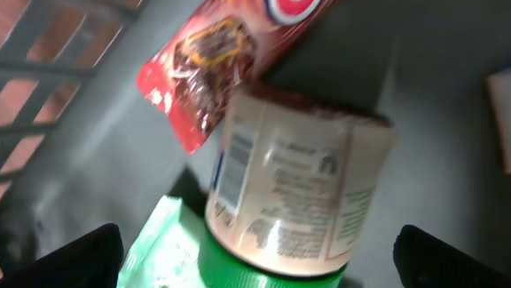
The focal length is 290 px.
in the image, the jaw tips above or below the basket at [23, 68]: Below.
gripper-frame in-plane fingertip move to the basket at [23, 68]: 8.3 cm to the left; 5.0 cm up.
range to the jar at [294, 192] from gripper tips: 2.1 cm.
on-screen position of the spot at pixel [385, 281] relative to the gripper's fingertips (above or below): Below.
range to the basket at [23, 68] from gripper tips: 10.3 cm.
